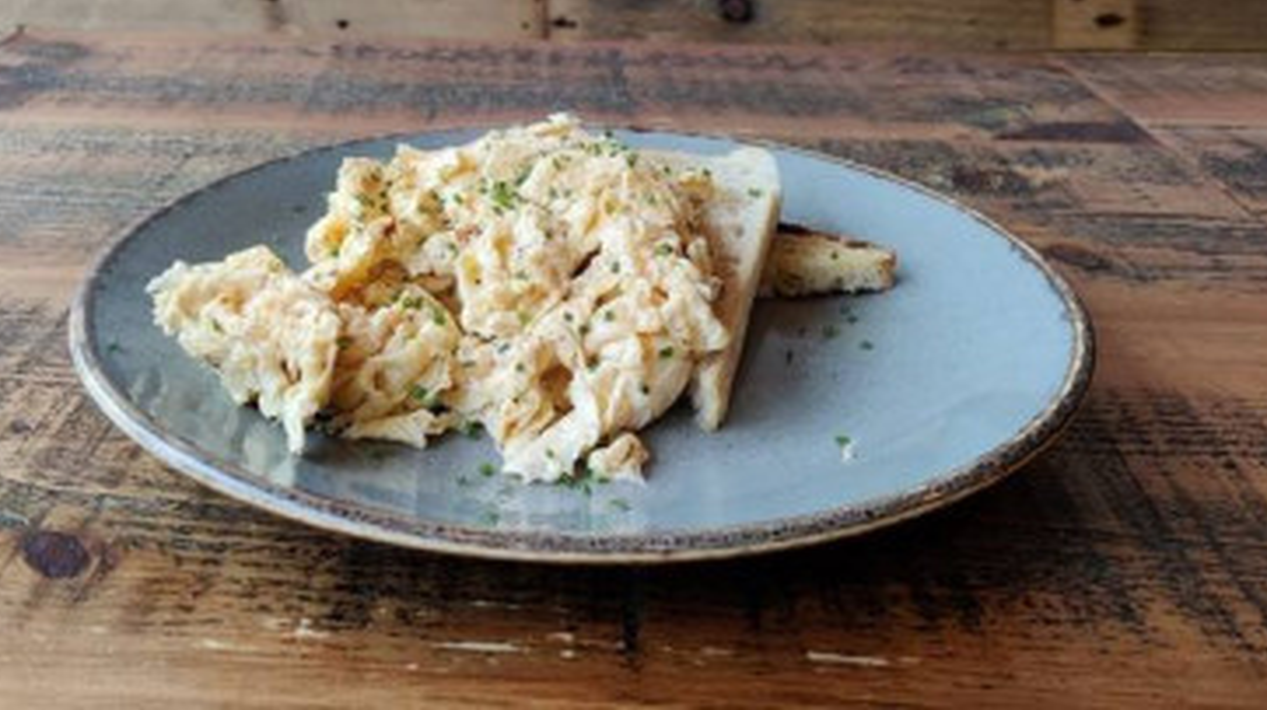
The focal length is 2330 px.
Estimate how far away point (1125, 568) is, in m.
0.513
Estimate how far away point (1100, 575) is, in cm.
51.0
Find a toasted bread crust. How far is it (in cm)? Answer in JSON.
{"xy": [824, 264], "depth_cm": 62.5}
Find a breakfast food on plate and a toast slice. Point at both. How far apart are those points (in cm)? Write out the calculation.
Breakfast food on plate: pixel (498, 299), depth ≈ 56.5 cm
Toast slice: pixel (733, 260), depth ≈ 61.4 cm
Gap across the image ≈ 6.1 cm
Depth gap = 61.4 - 56.5 = 4.9 cm
Total distance = sqrt(gap across the image^2 + depth gap^2) = sqrt(6.1^2 + 4.9^2) = 7.8 cm
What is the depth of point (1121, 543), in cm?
52.2
